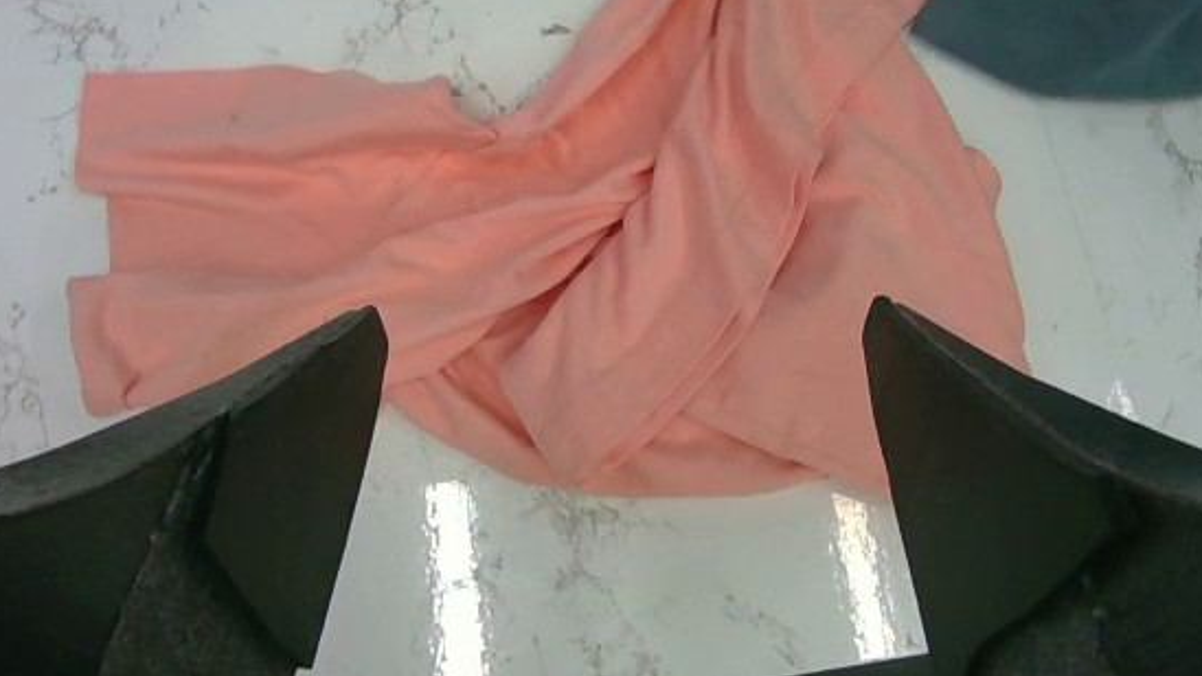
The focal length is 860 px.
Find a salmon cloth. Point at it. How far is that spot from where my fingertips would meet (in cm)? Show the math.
Where the fingertips would meet: pixel (621, 330), depth ≈ 14.9 cm
Salmon cloth: pixel (621, 275), depth ≈ 36.5 cm
Forward = object depth − fingertip depth = 36.5 − 14.9 = 21.6 cm
Right of the fingertips ≈ -0.2 cm
Down from the fingertips ≈ 0.4 cm
Total distance = √(forward² + right² + down²) = √(21.6² + (-0.2)² + 0.4²) = 21.6 cm
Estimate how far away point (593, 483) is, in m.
0.355
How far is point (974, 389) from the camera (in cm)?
10.3
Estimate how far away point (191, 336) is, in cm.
36.2
